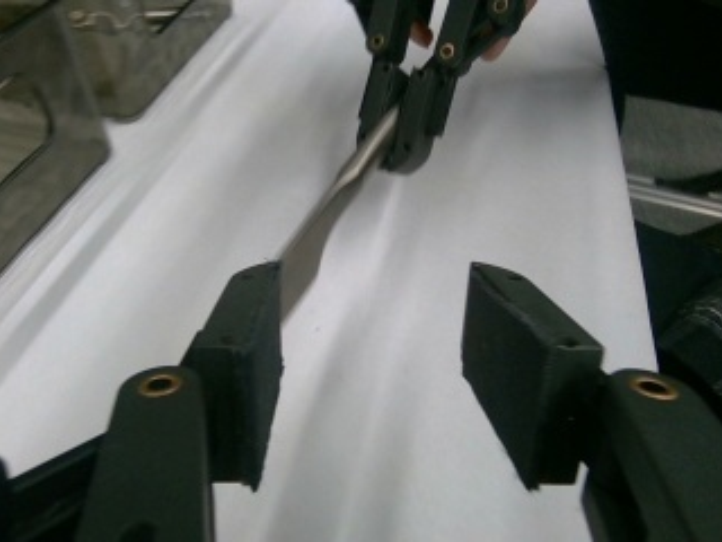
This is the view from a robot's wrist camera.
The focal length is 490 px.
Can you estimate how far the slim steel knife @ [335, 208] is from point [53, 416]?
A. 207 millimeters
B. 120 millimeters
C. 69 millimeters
B

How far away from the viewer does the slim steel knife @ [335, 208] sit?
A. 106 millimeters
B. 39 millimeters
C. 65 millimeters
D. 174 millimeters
D

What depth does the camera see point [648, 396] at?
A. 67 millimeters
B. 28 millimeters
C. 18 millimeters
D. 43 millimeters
A

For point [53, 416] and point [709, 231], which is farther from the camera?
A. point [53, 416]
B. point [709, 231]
B

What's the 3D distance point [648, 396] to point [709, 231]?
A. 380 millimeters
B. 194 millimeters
A

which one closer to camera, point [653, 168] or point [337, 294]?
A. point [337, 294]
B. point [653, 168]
A

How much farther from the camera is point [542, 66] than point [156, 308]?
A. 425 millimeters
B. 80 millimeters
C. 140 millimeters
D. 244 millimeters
C

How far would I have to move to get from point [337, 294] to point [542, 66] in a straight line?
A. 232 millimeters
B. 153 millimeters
A

